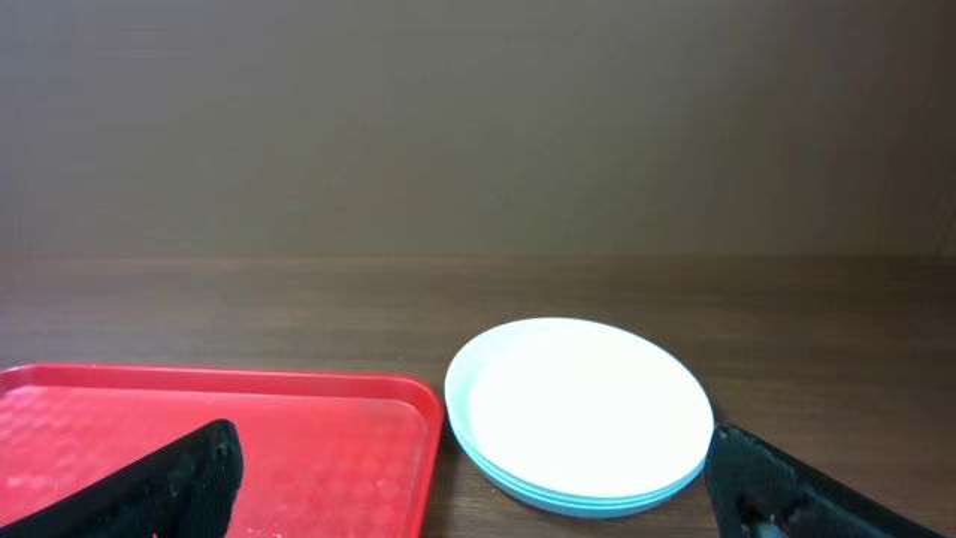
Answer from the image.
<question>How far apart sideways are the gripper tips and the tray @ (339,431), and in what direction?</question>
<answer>left by 0.099 meters</answer>
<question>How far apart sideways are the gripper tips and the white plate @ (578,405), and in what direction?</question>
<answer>right by 0.078 meters</answer>
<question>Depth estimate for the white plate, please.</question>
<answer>0.364 meters</answer>
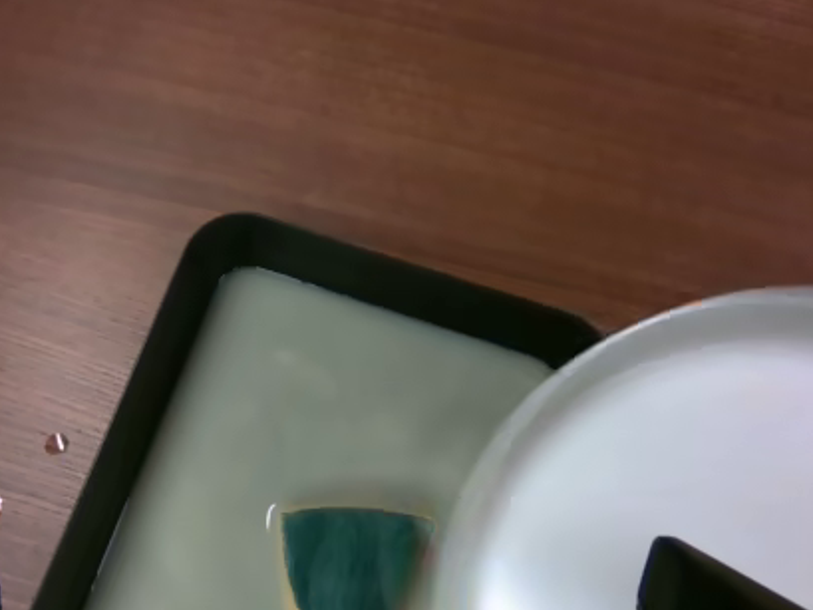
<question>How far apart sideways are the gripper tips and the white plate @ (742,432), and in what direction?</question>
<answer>right by 0.126 meters</answer>
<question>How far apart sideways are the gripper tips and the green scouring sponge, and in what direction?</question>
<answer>right by 0.013 meters</answer>
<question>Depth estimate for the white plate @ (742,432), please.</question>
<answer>0.190 meters</answer>
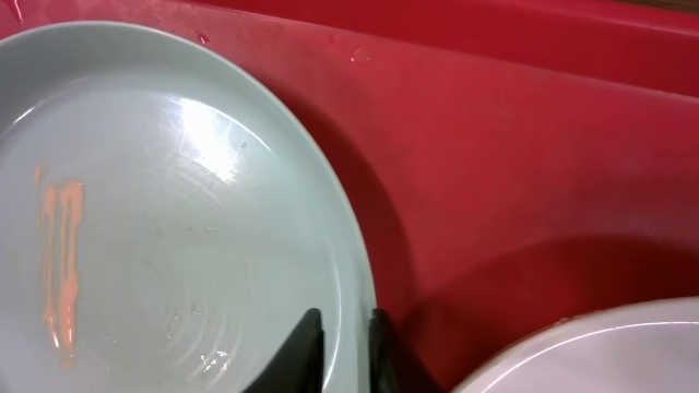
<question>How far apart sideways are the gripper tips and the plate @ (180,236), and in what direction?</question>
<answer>left by 0.061 meters</answer>
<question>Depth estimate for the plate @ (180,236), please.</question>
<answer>0.129 meters</answer>
